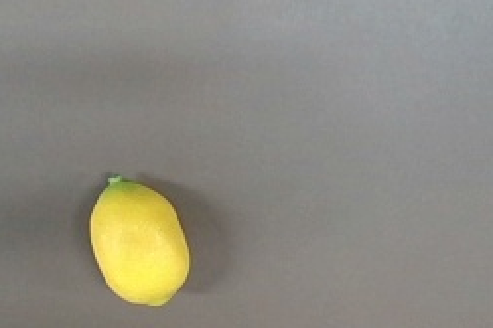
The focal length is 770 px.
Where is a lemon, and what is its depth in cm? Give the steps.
Position in the image: (137, 232)
Endpoints: (117, 177), (159, 304)
Span in pixels = sqrt((159 - 117)^2 + (304 - 177)^2) = 134 px
Actual span ≈ 9.2 cm
Depth = focal length * actual span / span in pixels = 770 * 9.2 / 134 = 52.9 cm
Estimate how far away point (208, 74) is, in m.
0.530
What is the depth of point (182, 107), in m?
0.535
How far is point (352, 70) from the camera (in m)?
0.530
